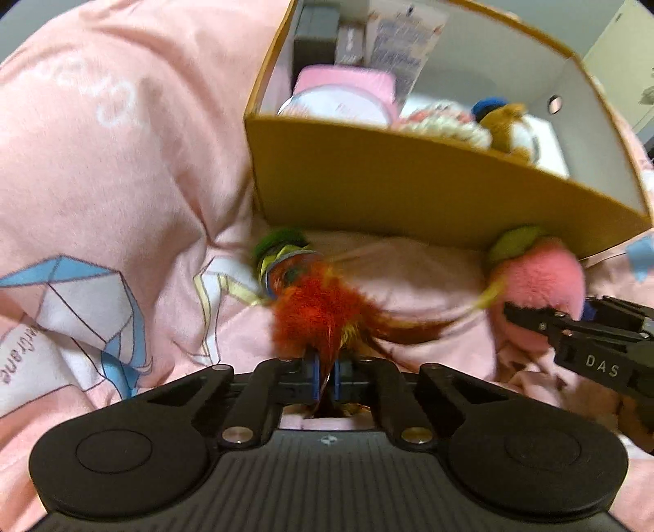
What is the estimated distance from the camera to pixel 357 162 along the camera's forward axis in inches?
5.83

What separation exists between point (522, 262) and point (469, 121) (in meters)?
0.106

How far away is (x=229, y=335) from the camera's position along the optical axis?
176 millimetres

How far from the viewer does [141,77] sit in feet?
0.358

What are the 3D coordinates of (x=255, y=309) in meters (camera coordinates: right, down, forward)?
(-0.045, 0.021, 0.182)

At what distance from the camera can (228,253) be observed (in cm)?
18.8

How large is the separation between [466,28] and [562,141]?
0.162m

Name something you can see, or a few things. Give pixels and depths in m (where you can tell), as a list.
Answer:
- pink bedding (123, 172): 0.110 m
- feather toy (323, 307)

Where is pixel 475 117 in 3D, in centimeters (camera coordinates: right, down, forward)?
(13.2, -14.2, 22.9)

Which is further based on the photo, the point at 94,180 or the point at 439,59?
the point at 439,59

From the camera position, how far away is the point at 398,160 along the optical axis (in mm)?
143

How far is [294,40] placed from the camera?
0.606 ft

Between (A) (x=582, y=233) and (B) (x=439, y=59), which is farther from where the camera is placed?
(B) (x=439, y=59)

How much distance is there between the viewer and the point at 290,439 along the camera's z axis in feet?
0.198

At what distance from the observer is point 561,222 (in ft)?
0.567

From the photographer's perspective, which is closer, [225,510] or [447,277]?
[225,510]

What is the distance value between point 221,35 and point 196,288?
0.177m

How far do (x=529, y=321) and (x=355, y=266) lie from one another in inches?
5.01
